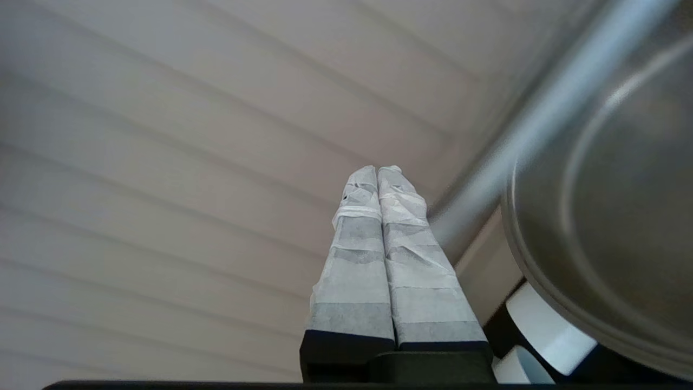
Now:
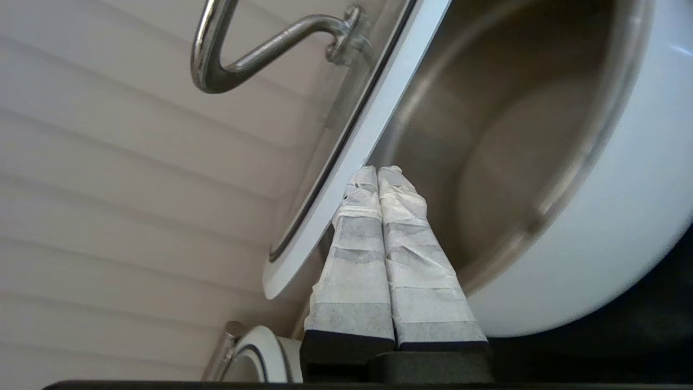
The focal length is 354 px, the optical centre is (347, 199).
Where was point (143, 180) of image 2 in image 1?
[297, 155]
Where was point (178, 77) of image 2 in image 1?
[351, 45]
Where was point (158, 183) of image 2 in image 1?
[311, 159]
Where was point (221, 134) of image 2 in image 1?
[381, 111]
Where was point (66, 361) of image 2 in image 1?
[204, 321]
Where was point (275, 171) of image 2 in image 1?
[428, 155]
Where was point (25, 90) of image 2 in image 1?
[203, 54]
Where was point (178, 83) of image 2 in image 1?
[350, 53]
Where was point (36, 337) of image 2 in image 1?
[181, 297]
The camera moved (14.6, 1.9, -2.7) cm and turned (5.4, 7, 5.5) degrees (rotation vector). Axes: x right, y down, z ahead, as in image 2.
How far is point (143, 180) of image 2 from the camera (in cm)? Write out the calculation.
In image 1: (297, 155)
Lens distortion: small
Corrected for the turn = (297, 155) rotated by (-5.4, -7, -5.5) degrees = (250, 195)
Parallax in x = 250 - 143 = 107 px
Pixels from centre = 250 - 347 = -97 px
Depth = (focal length · move right - pixels from centre · move ahead) / parallax = (354 · 14.6 - (-97) · (-2.7)) / 107 = (5168.4 - 261.9) / 107 = 4906.5 / 107 = 45.9 cm
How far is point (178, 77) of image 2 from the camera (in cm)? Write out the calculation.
In image 1: (351, 45)
Lens distortion: small
Corrected for the turn = (351, 45) rotated by (-5.4, -7, -5.5) degrees = (295, 84)
Parallax in x = 295 - 178 = 117 px
Pixels from centre = 295 - 347 = -52 px
Depth = (focal length · move right - pixels from centre · move ahead) / parallax = (354 · 14.6 - (-52) · (-2.7)) / 117 = (5168.4 - 140.4) / 117 = 5028 / 117 = 43.0 cm
